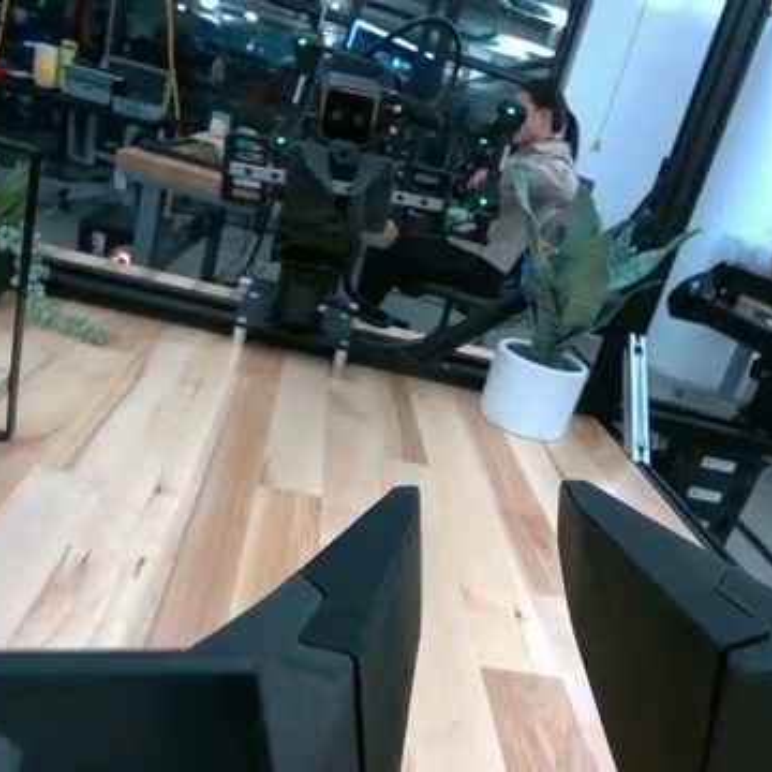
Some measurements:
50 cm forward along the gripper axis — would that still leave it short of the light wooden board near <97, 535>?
no
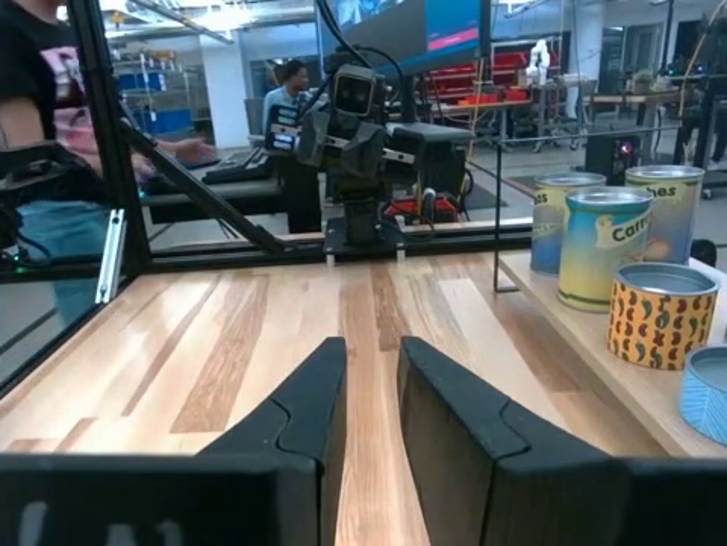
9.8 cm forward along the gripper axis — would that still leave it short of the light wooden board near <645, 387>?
yes
